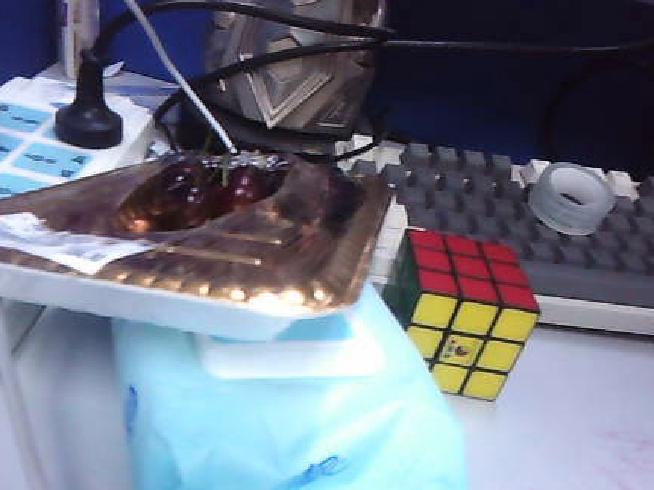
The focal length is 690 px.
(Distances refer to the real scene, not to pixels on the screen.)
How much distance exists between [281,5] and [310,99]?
0.204 feet

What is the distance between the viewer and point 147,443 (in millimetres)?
216

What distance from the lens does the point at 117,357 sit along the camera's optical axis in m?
0.26

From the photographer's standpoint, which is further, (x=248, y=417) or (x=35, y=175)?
(x=35, y=175)

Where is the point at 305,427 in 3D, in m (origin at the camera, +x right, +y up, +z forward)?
(-0.007, -0.062, 0.231)

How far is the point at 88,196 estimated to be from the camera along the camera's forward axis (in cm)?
26.7

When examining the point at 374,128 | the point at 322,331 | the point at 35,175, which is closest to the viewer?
the point at 322,331

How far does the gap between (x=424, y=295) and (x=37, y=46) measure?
375mm

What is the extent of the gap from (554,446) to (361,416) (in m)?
0.13

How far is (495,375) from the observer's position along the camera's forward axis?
0.33 meters

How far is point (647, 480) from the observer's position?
0.32 meters

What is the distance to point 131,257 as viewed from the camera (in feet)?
0.65

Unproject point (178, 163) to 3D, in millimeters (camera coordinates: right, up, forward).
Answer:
(-71, 39, 328)

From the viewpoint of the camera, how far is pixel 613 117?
58.0 centimetres

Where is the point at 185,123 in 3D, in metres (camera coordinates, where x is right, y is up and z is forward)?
(-0.102, 0.088, 0.500)

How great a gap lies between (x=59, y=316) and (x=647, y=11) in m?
0.47

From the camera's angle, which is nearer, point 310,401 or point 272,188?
point 310,401

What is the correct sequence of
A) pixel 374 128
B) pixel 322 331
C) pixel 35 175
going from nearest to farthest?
pixel 322 331
pixel 35 175
pixel 374 128

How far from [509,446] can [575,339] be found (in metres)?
0.11

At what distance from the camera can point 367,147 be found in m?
0.47

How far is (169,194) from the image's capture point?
306 millimetres

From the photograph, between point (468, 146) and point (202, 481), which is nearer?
point (202, 481)

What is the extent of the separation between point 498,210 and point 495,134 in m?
0.18
